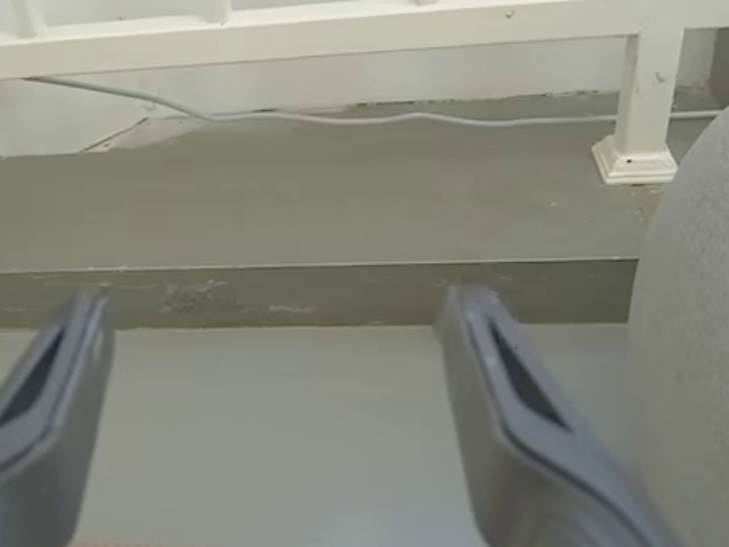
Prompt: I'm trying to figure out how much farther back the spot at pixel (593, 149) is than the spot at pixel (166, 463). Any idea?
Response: Close to 21.3 cm.

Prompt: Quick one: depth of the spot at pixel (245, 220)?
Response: The spot at pixel (245, 220) sits about 84.0 cm away.

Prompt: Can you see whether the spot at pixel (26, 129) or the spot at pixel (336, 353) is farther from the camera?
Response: The spot at pixel (26, 129) is further.

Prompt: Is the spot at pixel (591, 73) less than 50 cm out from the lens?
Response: no

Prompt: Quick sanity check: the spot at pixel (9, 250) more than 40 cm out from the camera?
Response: yes

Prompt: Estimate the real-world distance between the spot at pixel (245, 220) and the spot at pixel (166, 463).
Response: approx 27.0 cm

